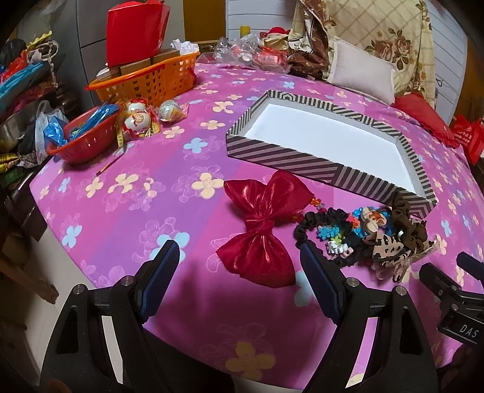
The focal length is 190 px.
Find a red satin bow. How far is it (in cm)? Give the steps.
Location: (263, 227)
Edge pixels: (249, 281), (271, 176)
Size in pixels = √((271 − 249)² + (281 − 176)²) = 107 px
True size ≈ 9.9 cm
Distance = focal length × true size / size in pixels = 190 × 9.9 / 107 = 17.6 cm
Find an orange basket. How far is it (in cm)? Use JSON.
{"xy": [151, 79], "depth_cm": 32.2}
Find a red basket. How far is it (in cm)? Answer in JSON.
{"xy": [88, 145], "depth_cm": 23.2}
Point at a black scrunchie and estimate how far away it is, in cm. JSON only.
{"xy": [312, 224], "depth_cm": 17.1}
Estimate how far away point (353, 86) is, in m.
0.700
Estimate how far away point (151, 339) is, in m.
0.110
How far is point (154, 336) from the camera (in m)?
0.113
